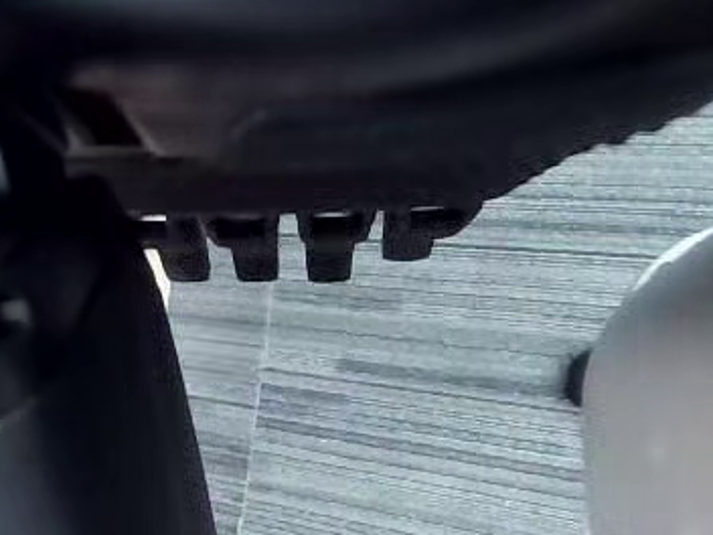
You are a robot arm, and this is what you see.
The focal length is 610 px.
Question: Using depth, how far is the point at (x=144, y=75) from the point at (x=489, y=325)?
A) 937 mm
B) 336 mm
C) 202 mm
D) 561 mm
Answer: D

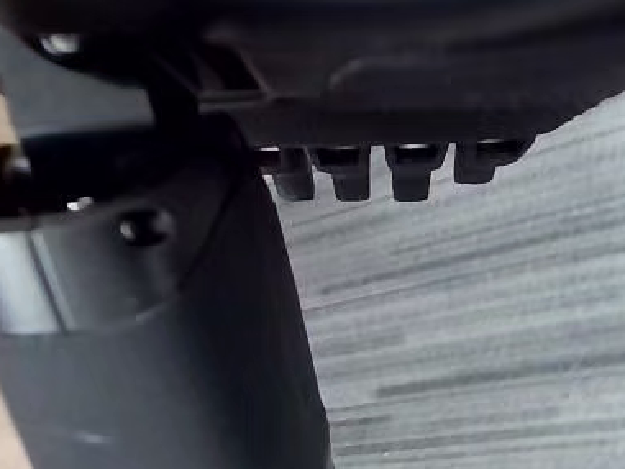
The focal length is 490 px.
Question: Using depth, how far is the point at (x=455, y=437) from the point at (x=309, y=359)?
A) 124 mm
B) 264 mm
C) 561 mm
D) 59 mm
Answer: C

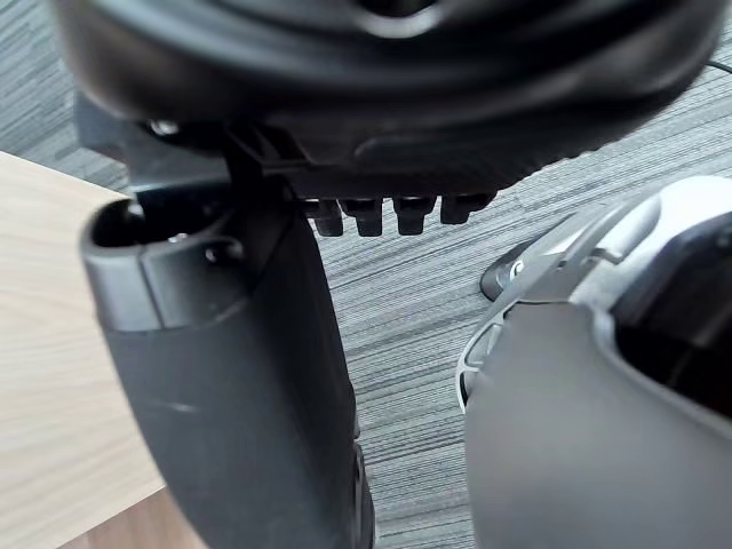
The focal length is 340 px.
Question: Using depth, how far is the point at (x=440, y=172) from the point at (x=8, y=281)?
A) 250 mm
B) 503 mm
Answer: B

